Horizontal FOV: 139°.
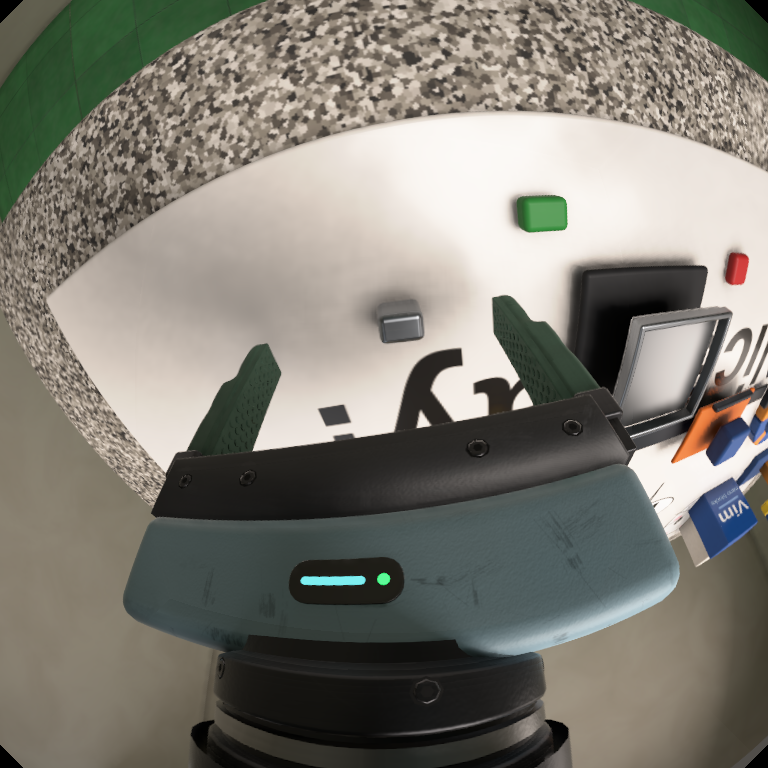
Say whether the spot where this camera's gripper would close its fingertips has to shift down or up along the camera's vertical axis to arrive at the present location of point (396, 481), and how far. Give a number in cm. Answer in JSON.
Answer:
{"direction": "down", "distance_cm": 4.1}

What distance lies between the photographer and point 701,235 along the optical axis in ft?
0.444

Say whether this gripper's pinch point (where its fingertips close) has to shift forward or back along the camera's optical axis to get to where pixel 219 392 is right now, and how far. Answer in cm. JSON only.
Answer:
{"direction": "back", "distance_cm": 2.8}

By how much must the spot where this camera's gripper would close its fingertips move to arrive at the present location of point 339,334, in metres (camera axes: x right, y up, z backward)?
(-0.026, 0.008, -0.046)

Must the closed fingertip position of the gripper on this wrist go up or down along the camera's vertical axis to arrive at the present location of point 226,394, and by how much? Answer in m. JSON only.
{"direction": "down", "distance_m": 0.028}

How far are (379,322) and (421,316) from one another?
2.2 cm

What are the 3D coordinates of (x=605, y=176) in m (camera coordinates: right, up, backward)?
(0.131, 0.123, -0.127)

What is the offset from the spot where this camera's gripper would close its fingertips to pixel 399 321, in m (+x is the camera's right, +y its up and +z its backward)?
(0.010, 0.010, -0.014)

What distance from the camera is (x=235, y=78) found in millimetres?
102

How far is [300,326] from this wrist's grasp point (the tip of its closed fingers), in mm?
67

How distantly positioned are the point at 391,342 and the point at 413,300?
0.095ft

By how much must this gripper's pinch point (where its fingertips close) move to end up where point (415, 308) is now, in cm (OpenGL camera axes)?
(1.9, 1.7, -1.6)

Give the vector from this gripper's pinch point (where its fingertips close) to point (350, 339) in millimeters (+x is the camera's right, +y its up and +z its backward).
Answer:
(-19, 5, -48)

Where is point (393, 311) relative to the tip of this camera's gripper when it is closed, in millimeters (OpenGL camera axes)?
(7, 16, -16)

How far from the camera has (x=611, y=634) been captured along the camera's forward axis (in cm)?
112.6

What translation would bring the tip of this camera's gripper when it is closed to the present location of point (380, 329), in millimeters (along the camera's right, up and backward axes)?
(0, 6, -17)

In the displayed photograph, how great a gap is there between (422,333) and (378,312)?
27 millimetres

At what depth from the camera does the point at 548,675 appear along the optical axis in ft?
3.554

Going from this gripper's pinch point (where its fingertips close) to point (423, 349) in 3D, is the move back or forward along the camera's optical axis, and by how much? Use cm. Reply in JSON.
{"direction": "forward", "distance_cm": 5.3}

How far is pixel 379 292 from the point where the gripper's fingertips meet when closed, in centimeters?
4.2
